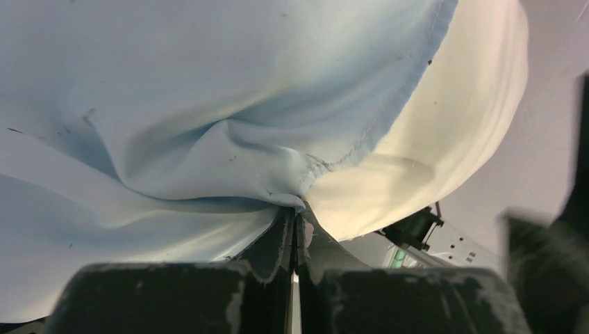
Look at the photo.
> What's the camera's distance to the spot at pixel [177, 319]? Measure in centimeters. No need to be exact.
3 centimeters or so.
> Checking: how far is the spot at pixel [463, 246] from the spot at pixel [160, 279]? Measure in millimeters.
Straight line: 545 millimeters.
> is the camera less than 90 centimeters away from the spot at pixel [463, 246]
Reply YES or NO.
YES
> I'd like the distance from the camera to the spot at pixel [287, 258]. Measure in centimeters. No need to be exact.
It's about 8 centimeters away.
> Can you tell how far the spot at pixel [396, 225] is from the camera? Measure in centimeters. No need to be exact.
The depth is 52 centimeters.
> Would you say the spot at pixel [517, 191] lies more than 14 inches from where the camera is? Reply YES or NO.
YES
